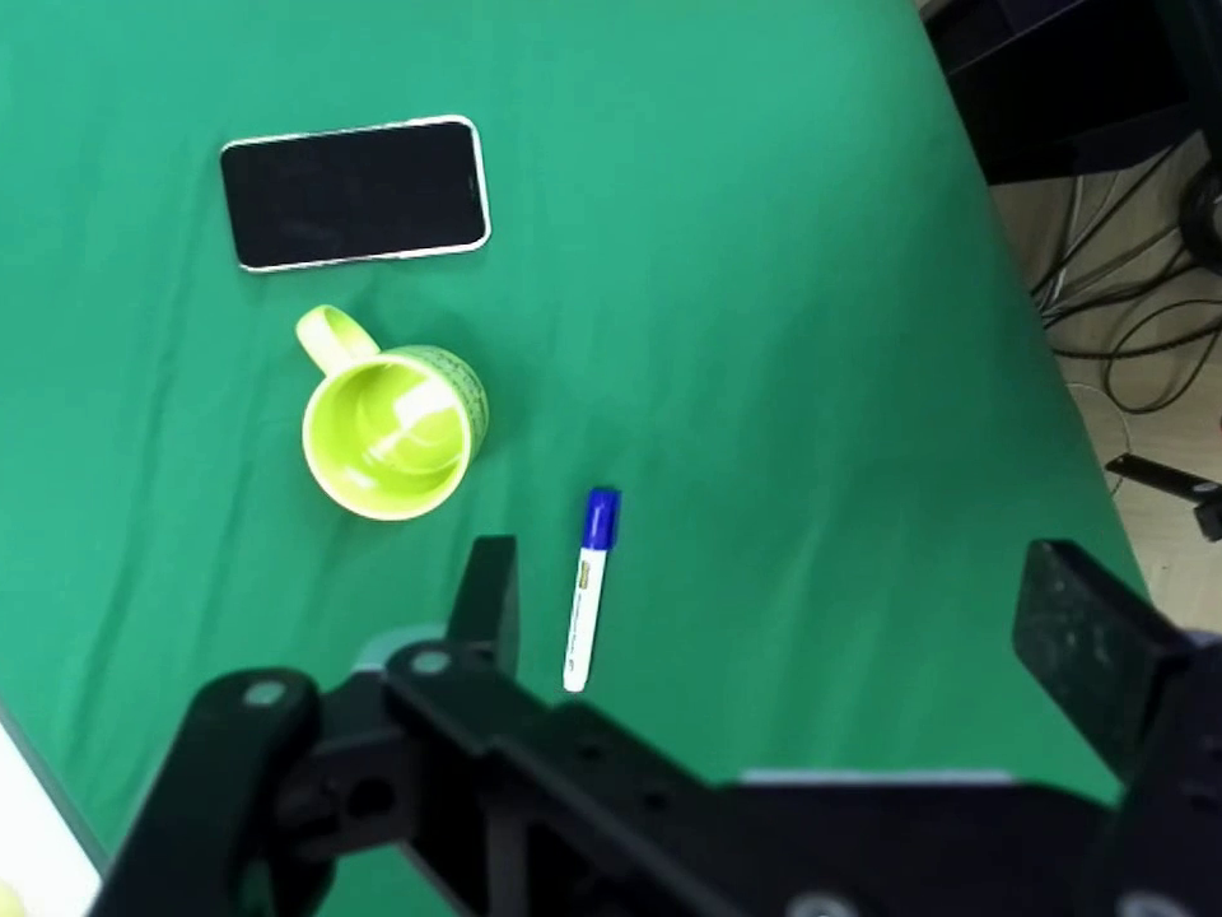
How wide does the hand have to open to take the dark phone at pixel (x=371, y=192)?
Options: 11.5 cm | 7.2 cm
7.2 cm
Tell me how long the dark phone at pixel (x=371, y=192) is, end to end.
Options: 15.0 cm | 29.1 cm
15.0 cm
